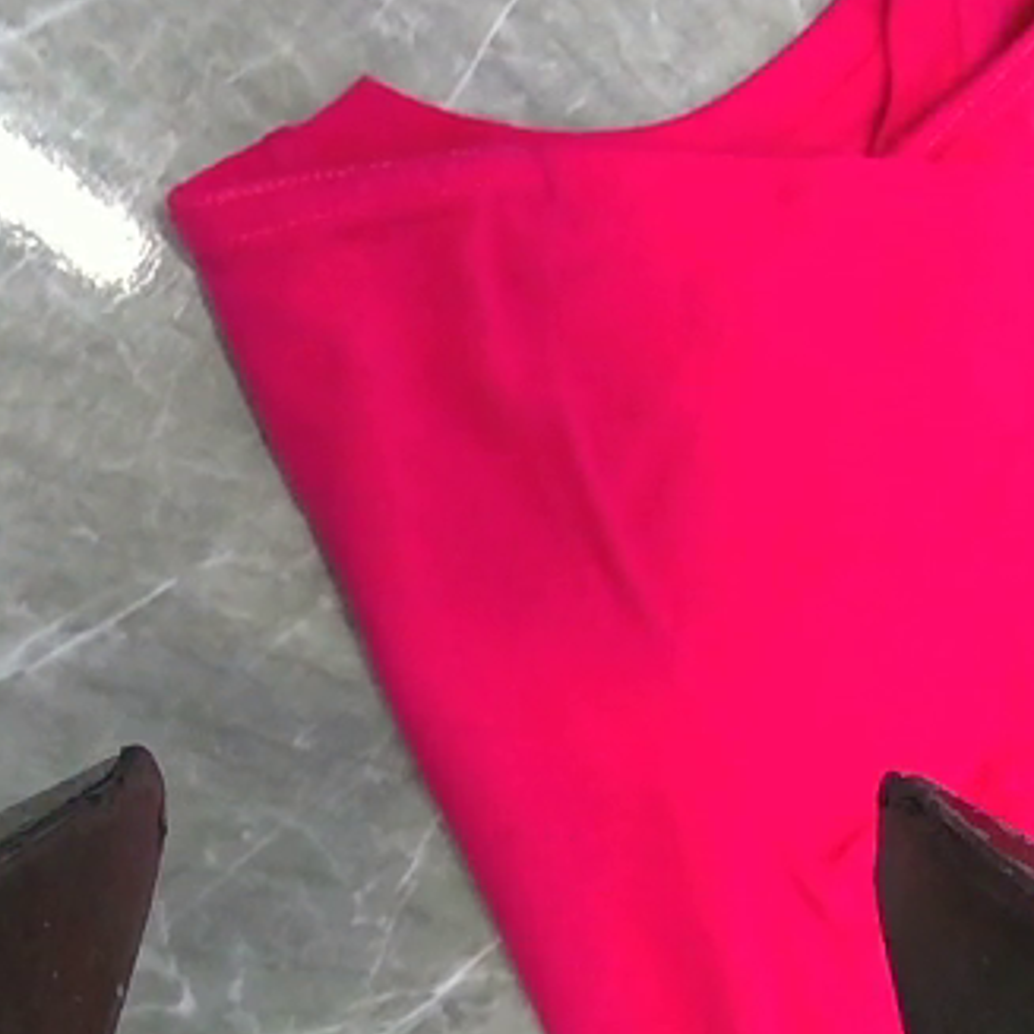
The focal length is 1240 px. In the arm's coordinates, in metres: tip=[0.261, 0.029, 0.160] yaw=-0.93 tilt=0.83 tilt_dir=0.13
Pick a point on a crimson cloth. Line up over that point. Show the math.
Crimson cloth: pixel (713, 450)
Going straight down, the gripper lands at: (233, 614)
Error right in the image ≈ 0.122 m
Error up in the image ≈ 0.036 m
Image right, in the arm's axes = (cos(yaw), sin(yaw)) = (cos(-0.93), sin(-0.93)) = (0.598, -0.802)
Image up, in the arm's axes = (-sin(yaw), cos(yaw)) = (0.802, 0.598)
Move = error right × image right + error up × image up = 0.122 × (0.598, -0.802) + 0.036 × (0.802, 0.598) = (0.102, -0.076) m
New position = tip + move = (0.261, 0.029) + (0.102, -0.076) = (0.363, -0.047) m
Length of the move = √(0.102² + (-0.076)²) = 0.127 m
Lined up to begin with (within 0.02 m)? 0.127 ≥ 0.02, so no
